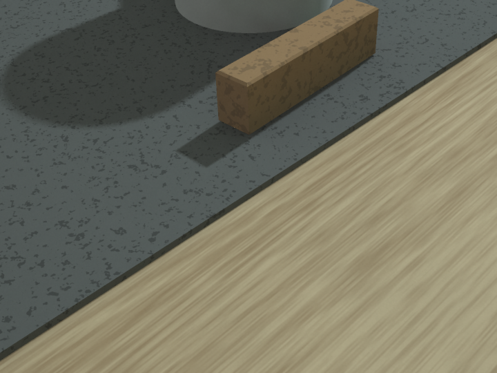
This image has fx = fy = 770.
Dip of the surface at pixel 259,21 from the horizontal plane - 88 degrees
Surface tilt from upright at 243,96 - 0 degrees
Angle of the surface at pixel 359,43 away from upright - 0 degrees
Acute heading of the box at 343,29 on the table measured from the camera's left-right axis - 48 degrees
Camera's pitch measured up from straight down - 52 degrees
